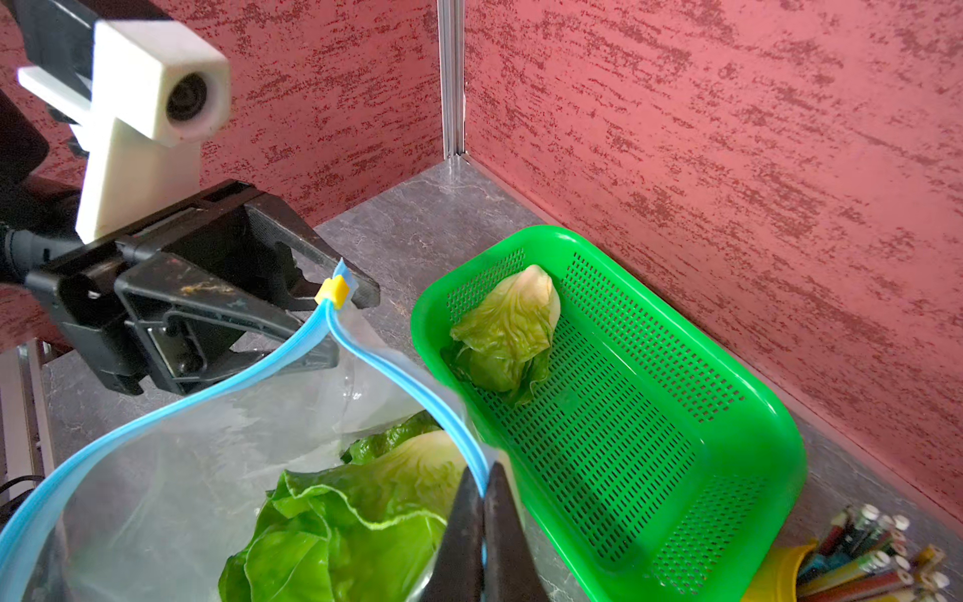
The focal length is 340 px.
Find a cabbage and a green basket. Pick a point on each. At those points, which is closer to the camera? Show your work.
Cabbage: pixel (496, 356), depth ~ 34.5 cm
Green basket: pixel (653, 444), depth ~ 40.6 cm
Depths: 34.5 < 40.6
Answer: cabbage
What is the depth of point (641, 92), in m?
0.418
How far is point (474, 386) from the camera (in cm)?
41.3
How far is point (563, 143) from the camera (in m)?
0.547
